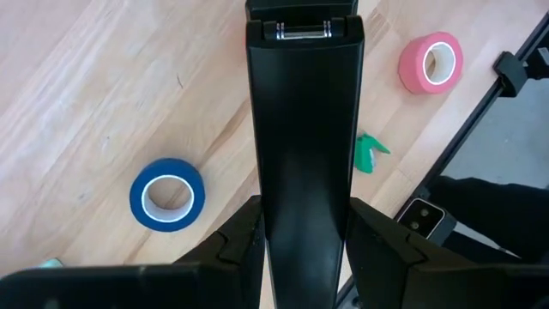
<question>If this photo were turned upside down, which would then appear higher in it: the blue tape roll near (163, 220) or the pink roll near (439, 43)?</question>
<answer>The blue tape roll</answer>
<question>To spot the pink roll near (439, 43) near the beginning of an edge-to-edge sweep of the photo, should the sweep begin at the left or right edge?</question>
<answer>Right</answer>
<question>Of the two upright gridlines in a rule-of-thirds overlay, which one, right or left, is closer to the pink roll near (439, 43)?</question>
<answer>Right</answer>
